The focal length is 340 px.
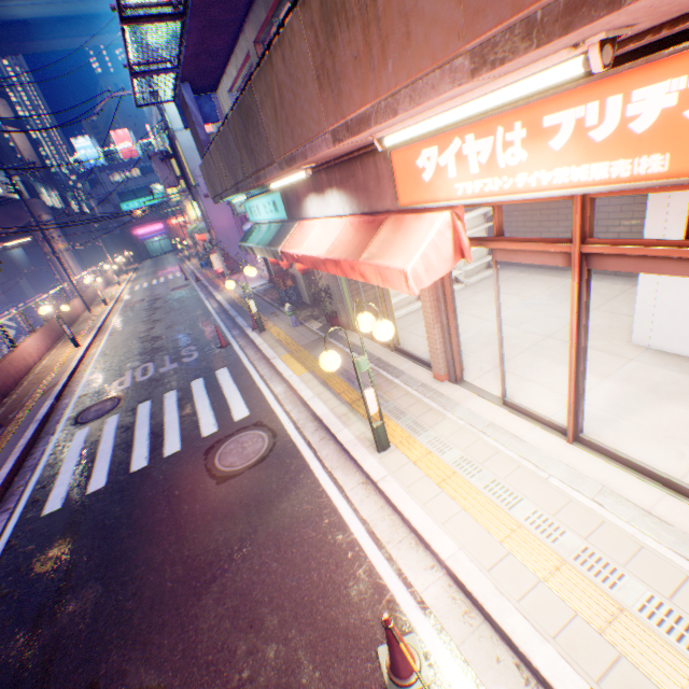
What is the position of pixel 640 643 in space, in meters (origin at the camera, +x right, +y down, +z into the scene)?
(2.38, 2.40, 2.77)

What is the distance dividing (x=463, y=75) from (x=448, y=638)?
182 inches

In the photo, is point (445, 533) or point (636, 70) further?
point (445, 533)

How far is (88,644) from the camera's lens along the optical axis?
4.08 meters

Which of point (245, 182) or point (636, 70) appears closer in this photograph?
point (636, 70)

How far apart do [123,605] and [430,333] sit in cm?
588

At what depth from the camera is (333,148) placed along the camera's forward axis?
12.6 feet

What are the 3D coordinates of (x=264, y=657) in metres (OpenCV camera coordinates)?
(-0.82, 3.19, 3.52)

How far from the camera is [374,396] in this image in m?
4.98

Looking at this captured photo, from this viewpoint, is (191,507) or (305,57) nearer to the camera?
(305,57)

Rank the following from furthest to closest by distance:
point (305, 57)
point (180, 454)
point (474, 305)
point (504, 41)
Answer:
point (474, 305) > point (180, 454) > point (305, 57) > point (504, 41)

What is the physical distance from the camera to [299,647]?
11.5ft

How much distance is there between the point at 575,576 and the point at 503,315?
6.08 meters

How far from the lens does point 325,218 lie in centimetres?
729

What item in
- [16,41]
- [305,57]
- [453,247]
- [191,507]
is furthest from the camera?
[16,41]

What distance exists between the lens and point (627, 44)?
2166mm

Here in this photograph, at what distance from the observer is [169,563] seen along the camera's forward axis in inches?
188

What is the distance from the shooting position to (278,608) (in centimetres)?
390

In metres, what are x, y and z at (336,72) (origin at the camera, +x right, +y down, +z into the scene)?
(-0.08, -2.53, 3.21)

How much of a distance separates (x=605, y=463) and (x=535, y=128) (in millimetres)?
3895

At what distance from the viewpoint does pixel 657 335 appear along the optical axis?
5707 mm

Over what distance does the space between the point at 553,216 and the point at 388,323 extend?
7.84m

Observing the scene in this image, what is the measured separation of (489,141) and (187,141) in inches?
898
